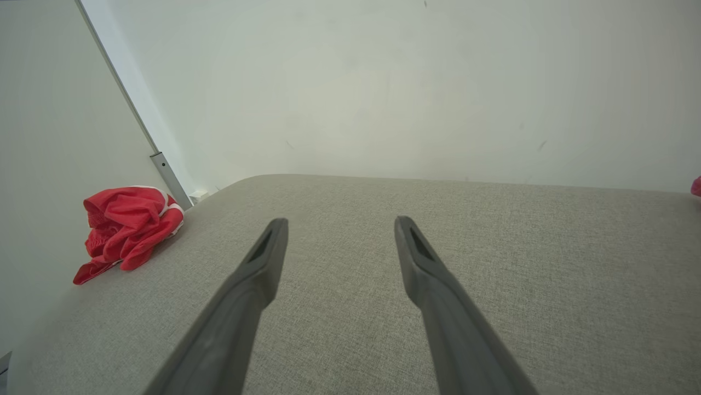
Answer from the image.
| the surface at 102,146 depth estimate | 804 mm |
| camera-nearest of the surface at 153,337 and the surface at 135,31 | the surface at 153,337 |
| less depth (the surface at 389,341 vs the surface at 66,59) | the surface at 389,341 |
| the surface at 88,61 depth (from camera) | 756 mm |
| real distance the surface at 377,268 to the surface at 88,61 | 1067 mm |
